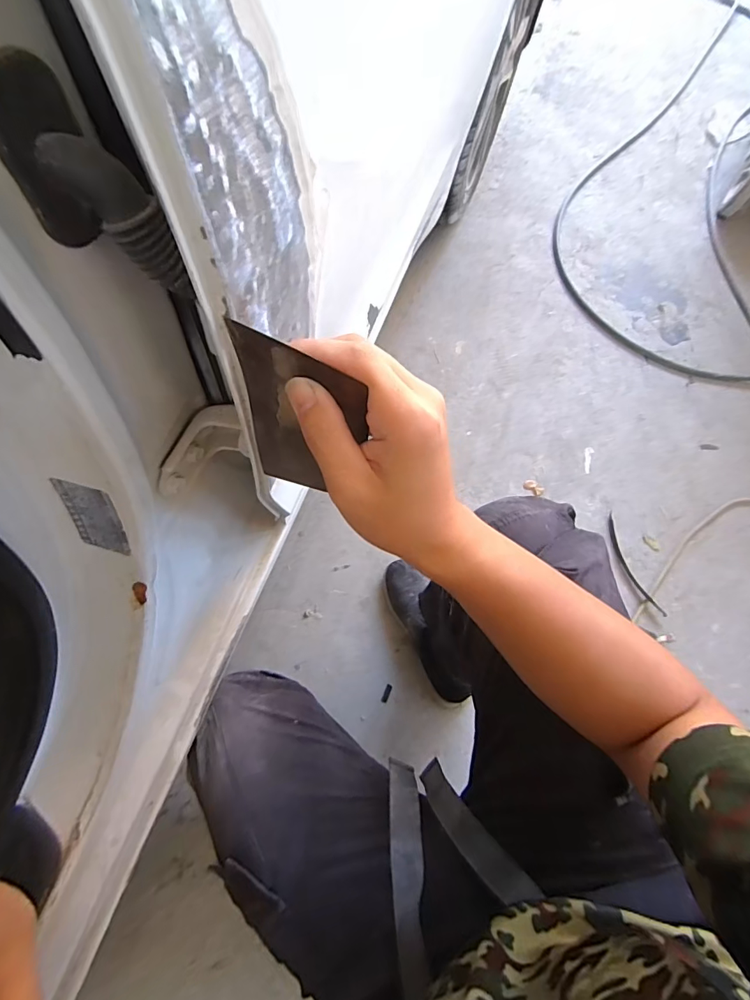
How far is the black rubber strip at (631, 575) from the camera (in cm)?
94.9
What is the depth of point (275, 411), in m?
0.257
